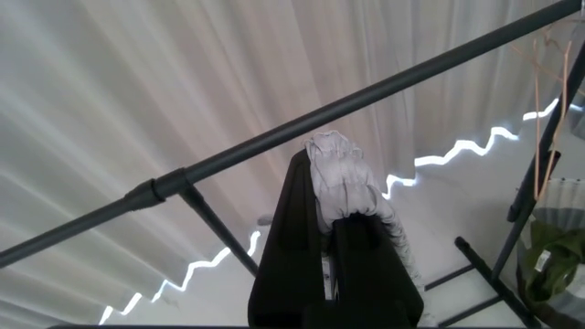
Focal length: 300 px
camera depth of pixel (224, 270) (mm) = 1580
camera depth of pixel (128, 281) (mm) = 1462
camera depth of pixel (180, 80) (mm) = 966
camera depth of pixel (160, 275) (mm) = 1535
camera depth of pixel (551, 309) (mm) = 973
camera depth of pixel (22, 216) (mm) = 1052
